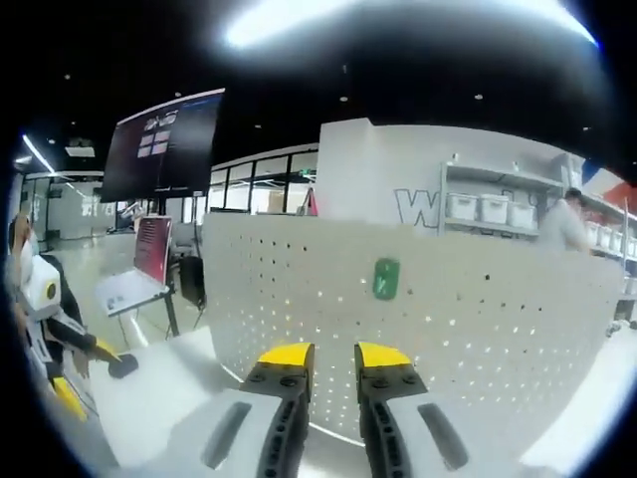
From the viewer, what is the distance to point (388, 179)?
101.87 inches

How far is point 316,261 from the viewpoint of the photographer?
0.248 m

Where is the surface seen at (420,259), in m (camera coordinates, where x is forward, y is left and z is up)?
(0.192, -0.087, -0.014)

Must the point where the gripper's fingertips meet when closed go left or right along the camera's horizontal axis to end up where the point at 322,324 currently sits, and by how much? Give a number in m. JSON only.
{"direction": "left", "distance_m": 0.021}

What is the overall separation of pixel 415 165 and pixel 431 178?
265 millimetres

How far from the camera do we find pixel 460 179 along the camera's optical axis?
201.9 cm

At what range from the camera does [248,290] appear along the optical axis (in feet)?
1.028

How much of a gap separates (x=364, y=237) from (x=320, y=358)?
0.566 ft

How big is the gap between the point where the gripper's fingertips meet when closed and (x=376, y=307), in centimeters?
9.7

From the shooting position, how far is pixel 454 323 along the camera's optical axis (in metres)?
0.177

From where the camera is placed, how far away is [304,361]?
8.0 cm

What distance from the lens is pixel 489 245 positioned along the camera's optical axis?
159 millimetres

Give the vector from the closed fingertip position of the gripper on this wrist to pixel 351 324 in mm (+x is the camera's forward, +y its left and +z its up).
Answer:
(104, -13, -36)

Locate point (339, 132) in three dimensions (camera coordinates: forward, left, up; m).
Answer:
(2.709, -0.125, 1.595)

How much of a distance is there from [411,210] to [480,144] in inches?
52.80

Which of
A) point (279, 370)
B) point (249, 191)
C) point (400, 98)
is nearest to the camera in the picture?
point (279, 370)

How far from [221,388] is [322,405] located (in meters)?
0.244

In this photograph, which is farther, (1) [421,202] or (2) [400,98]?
(1) [421,202]

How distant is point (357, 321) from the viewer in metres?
0.228

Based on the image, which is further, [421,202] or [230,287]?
[421,202]

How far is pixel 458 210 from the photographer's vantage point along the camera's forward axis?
1.711m

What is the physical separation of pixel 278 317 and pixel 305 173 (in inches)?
153.16

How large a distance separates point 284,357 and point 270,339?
0.250 meters

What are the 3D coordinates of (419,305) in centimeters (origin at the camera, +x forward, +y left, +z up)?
(19.5, -8.9, -6.1)

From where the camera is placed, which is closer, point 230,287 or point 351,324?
point 351,324

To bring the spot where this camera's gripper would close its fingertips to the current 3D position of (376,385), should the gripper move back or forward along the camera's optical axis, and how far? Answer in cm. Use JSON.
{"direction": "back", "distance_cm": 5.8}

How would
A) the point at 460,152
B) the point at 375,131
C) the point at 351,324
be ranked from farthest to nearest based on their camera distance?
the point at 375,131, the point at 460,152, the point at 351,324
